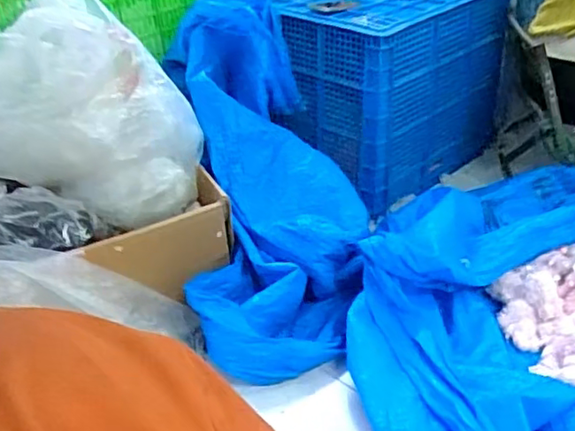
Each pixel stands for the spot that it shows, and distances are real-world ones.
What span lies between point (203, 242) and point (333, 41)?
674mm

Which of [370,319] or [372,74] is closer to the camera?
[370,319]

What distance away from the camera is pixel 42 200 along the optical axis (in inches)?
51.26

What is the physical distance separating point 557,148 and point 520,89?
20.2 centimetres

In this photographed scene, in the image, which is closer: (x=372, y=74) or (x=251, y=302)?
(x=251, y=302)

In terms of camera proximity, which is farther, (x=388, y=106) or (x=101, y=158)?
(x=388, y=106)

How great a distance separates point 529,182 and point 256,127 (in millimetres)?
744

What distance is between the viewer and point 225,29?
162.5cm

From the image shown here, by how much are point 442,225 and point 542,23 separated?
700 millimetres

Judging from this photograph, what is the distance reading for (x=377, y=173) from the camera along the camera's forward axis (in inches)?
65.85

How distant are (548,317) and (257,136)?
0.790 meters

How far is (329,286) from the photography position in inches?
54.37

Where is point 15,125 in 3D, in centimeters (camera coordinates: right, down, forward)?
(-57.0, -18.9, 125.8)

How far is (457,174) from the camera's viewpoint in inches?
74.37

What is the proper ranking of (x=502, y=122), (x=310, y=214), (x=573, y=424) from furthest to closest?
1. (x=502, y=122)
2. (x=310, y=214)
3. (x=573, y=424)

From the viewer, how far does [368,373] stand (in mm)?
1166

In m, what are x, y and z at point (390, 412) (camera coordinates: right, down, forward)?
(0.188, 0.360, 1.083)

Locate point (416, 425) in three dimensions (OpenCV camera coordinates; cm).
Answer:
(22.6, 36.9, 104.4)

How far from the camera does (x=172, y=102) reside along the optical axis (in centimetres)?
140.6

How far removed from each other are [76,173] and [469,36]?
1129 millimetres

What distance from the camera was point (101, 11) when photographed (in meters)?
1.262

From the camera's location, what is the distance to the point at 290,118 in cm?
168.4

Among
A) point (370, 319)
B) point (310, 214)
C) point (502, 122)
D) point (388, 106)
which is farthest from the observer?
point (502, 122)
